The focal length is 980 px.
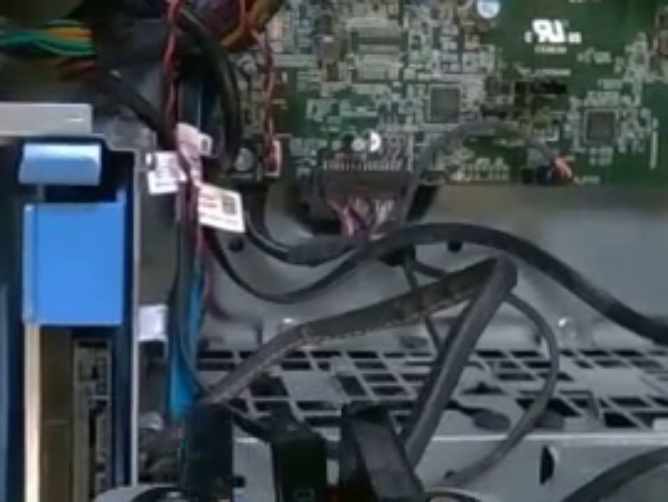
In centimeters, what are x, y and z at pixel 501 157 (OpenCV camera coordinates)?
(5.9, -3.5, 36.3)

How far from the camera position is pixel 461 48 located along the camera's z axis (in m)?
0.351

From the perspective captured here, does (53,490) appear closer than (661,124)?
Yes

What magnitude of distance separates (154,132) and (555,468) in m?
0.150

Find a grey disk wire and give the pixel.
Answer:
(458, 295)

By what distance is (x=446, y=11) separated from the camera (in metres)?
0.348

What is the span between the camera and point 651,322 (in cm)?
35.6

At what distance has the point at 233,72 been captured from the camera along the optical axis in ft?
0.868

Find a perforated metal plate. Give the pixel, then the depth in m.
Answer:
[607, 404], 0.322 m

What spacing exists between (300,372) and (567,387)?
0.087m

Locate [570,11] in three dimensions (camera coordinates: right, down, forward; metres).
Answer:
(0.084, -0.087, 0.358)

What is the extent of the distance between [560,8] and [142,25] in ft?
0.527

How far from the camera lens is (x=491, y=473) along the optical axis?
0.295 meters

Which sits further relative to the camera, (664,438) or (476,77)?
(476,77)

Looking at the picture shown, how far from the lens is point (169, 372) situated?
0.889 ft

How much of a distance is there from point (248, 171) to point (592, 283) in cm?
14.0

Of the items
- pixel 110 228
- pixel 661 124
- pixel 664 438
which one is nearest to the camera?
pixel 110 228

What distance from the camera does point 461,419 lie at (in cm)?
30.3

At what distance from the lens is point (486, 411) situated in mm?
307
